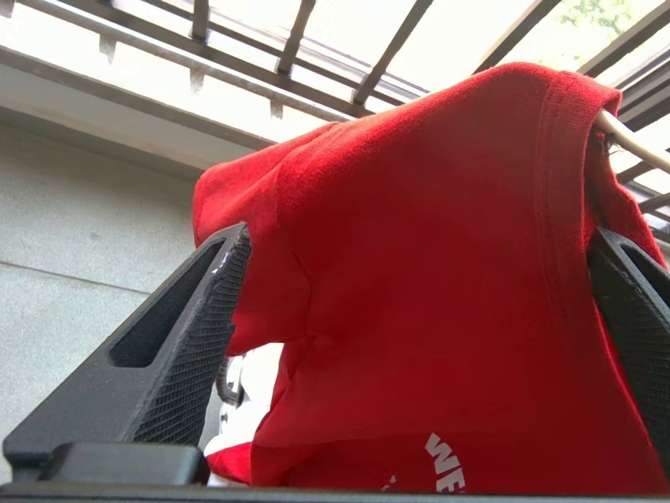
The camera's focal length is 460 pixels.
Calculate the distance from the spot at [56, 281] to the spot at [657, 133].
[A] 104.8 cm [B] 160.5 cm
[A] 104.8 cm
Which has the lower depth value, the spot at [135, 75] or the spot at [56, 281]?
[A] the spot at [135, 75] [B] the spot at [56, 281]
[A] the spot at [135, 75]
Please estimate how far the spot at [415, 76] lies from the spot at [135, 75].
[A] 91.5 cm [B] 195.4 cm [C] 20.1 cm [D] 42.9 cm
[D] 42.9 cm
Can you tell how far the spot at [50, 265] is from the camera?
[A] 80.5 cm [B] 383.6 cm [C] 175.8 cm
[A] 80.5 cm
Is the spot at [118, 182] less than 30 cm from the camera?
[A] No [B] Yes
[A] No
